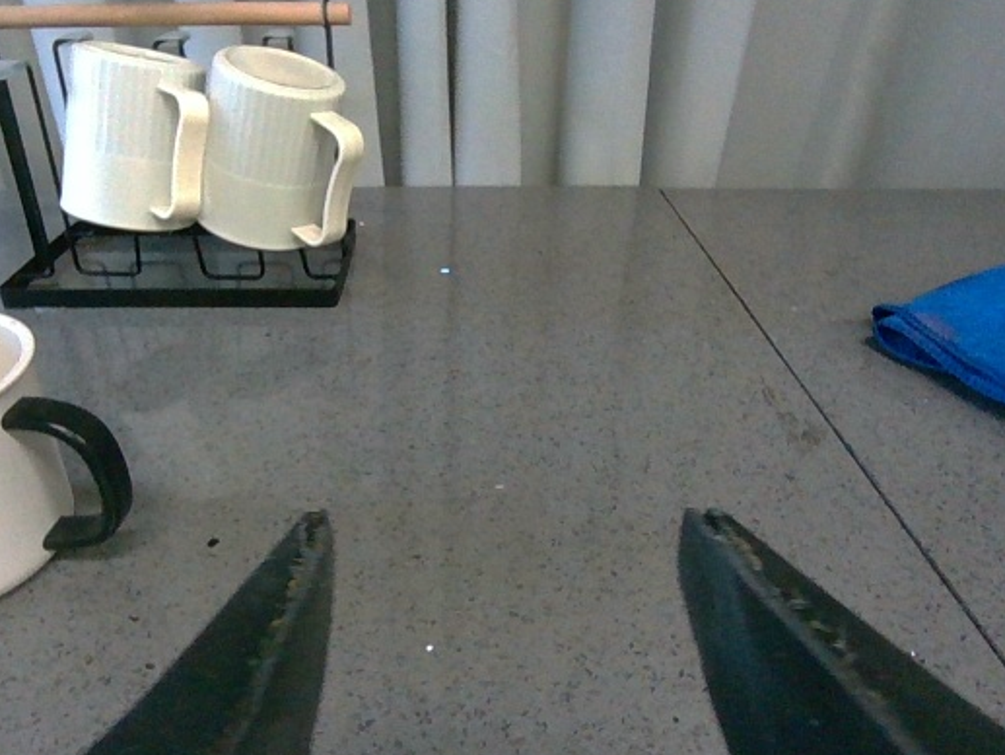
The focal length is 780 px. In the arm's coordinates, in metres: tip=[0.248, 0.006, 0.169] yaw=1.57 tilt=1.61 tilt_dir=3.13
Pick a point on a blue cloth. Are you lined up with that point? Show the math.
Blue cloth: pixel (970, 335)
Going straight down, the gripper lands: below the picture
Gap right in the picture ≈ 0.279 m
Gap up in the picture ≈ 0.281 m
Picture right, in the arm's axes = (cos(yaw), sin(yaw)) = (cos(1.57), sin(1.57)) = (0.001, 1.000)
Picture up, in the arm's axes = (-sin(yaw), cos(yaw)) = (-1.000, 0.001)
Move = gap right · picture right + gap up · picture up = 0.279 · (0.001, 1.000) + 0.281 · (-1.000, 0.001) = (-0.281, 0.279) m
Goal = tip + move = (0.248, 0.006) + (-0.281, 0.279) = (-0.033, 0.285) m
Distance to move = √((-0.281)² + 0.279²) = 0.396 m
Lined up (within 0.02 m)? 0.396 ≥ 0.02, so no
